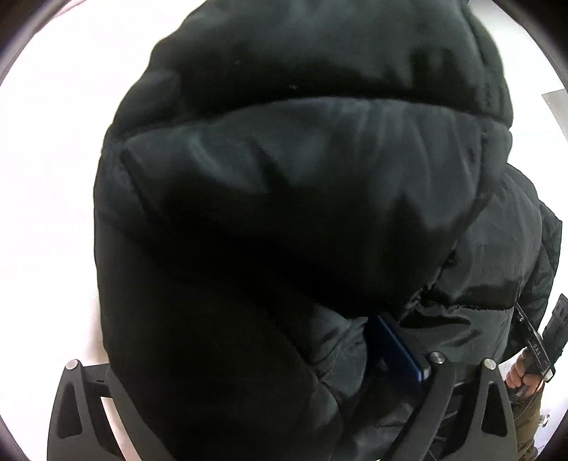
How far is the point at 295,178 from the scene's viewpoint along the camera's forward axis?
8.2 centimetres

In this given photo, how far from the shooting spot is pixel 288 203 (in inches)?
3.31

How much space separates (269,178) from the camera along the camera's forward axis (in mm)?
80

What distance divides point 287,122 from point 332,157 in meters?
0.02

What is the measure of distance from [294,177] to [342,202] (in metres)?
0.02

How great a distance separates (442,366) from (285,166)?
0.10 meters

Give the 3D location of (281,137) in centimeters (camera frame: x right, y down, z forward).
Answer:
(0.0, -4.4, 7.9)

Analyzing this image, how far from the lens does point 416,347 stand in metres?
0.07

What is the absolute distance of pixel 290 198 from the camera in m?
0.08

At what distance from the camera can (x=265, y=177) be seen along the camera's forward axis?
0.262 feet

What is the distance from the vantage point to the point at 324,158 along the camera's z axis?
8.4cm

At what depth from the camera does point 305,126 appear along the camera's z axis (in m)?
0.08

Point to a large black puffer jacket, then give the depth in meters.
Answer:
(284,195), 0.083 meters

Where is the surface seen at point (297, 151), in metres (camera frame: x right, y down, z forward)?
(0.007, -0.038, 0.081)

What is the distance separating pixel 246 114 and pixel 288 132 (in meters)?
0.02
